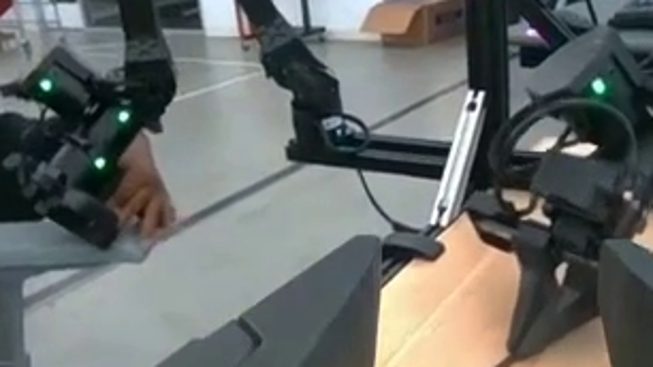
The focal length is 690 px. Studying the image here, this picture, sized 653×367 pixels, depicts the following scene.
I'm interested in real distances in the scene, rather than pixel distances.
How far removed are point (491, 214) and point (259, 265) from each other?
1.969 m

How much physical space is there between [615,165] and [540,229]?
2.74 inches

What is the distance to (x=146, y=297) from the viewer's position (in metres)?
2.314

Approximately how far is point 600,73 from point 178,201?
8.968 feet

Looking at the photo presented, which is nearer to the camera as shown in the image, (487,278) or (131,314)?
(487,278)

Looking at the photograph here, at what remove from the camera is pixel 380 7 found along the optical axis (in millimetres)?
5631

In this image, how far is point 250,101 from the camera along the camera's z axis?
14.833 feet

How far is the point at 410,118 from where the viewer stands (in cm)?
367.2

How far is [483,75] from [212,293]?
173.0cm

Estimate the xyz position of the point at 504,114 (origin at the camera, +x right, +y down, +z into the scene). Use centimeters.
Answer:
(18.9, -7.3, 71.3)

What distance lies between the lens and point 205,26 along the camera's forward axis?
20.753 feet

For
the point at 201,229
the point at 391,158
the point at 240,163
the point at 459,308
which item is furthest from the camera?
the point at 240,163

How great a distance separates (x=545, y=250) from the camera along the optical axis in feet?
1.540

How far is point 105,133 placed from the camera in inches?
23.11

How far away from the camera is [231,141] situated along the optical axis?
377.8 cm

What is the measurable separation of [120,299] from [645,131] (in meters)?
2.086

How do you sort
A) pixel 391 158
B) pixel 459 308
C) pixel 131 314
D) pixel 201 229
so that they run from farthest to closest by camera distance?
1. pixel 201 229
2. pixel 131 314
3. pixel 391 158
4. pixel 459 308

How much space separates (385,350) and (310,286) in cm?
42.2

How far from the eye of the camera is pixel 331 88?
851 mm

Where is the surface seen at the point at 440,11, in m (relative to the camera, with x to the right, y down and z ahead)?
(0.955, -1.429, 5.630)

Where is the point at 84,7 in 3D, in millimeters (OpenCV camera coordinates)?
(-1850, -1379, 5672)

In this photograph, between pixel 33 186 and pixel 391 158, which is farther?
pixel 391 158

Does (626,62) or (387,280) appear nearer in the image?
(626,62)
